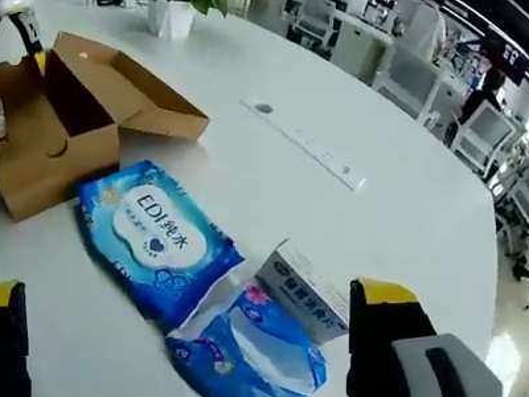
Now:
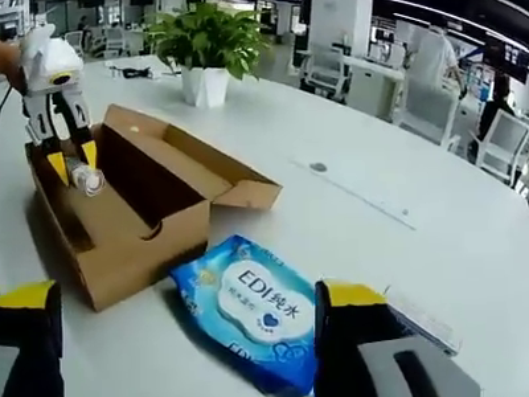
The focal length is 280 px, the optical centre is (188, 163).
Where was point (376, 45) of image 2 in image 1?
[374, 8]
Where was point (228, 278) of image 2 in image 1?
[127, 199]
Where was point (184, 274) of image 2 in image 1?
[88, 191]
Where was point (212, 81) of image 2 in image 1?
[177, 14]
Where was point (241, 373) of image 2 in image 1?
[128, 295]
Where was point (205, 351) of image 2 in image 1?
[100, 267]
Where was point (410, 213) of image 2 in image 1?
[352, 173]
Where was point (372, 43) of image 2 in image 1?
[370, 5]
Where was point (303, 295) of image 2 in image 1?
[196, 228]
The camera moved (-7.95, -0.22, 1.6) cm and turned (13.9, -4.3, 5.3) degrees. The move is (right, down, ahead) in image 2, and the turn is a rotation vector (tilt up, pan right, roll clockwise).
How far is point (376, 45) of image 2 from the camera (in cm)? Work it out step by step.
In image 1: (374, 8)
Lens distortion: too large to triangulate
Depth ~ 449.3 cm
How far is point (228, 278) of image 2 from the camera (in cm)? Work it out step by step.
In image 1: (127, 199)
Lens distortion: too large to triangulate
Depth ~ 27.3 cm
